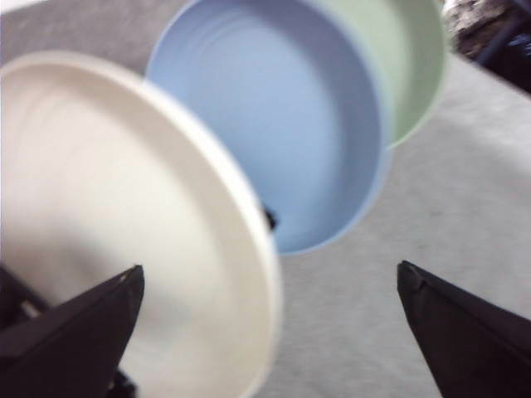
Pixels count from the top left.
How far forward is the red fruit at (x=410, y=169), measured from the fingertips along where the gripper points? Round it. I'd need a view that shows the red fruit, and this one doesn't.
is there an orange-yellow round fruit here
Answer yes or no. No
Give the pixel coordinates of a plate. (x=107, y=207)
